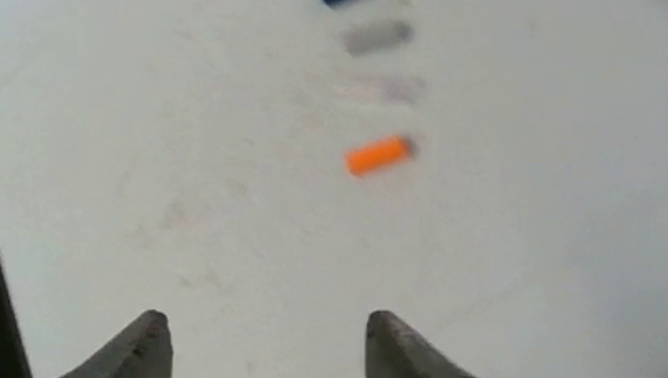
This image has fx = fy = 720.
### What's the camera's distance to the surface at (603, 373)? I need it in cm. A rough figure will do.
approximately 33 centimeters

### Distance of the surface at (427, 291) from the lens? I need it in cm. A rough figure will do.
approximately 36 centimeters

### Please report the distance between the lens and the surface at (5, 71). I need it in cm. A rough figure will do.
approximately 44 centimeters

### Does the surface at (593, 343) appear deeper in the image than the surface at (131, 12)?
no

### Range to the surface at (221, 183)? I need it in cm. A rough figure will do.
approximately 39 centimeters

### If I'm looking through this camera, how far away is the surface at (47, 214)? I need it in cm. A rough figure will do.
approximately 40 centimeters

